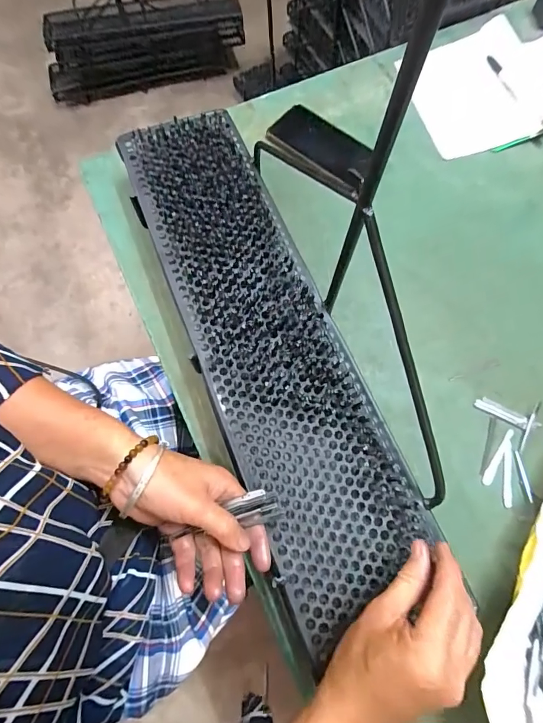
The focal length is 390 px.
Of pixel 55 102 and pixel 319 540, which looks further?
pixel 55 102

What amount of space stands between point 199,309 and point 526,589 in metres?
0.402

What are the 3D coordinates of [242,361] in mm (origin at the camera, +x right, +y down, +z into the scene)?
(-30, 0, 397)

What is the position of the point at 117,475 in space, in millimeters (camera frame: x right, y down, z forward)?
(-113, 84, 289)

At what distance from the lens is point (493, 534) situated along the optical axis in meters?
0.400

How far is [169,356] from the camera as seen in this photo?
463mm

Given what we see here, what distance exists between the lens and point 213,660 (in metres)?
0.877

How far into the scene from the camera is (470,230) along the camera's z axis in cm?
51.1

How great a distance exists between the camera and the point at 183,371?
45.1cm

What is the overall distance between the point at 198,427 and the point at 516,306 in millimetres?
407

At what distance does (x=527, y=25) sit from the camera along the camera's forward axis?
0.668 metres

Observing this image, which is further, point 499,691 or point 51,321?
point 51,321

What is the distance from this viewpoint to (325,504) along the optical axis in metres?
0.356

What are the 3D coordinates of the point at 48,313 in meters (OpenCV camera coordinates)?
(-0.653, -0.139, 1.152)

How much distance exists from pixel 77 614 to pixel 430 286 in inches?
18.59

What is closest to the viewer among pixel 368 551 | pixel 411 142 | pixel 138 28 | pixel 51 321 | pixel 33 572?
pixel 33 572

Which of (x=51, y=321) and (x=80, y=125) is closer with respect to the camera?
(x=51, y=321)

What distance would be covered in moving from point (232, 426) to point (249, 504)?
82 millimetres

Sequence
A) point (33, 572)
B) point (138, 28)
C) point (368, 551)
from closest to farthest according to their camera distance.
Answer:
point (33, 572) < point (368, 551) < point (138, 28)

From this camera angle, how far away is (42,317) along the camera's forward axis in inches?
45.46

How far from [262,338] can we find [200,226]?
14.3 cm

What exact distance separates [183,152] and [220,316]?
0.724 feet

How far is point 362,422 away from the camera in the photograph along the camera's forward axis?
1.221 feet
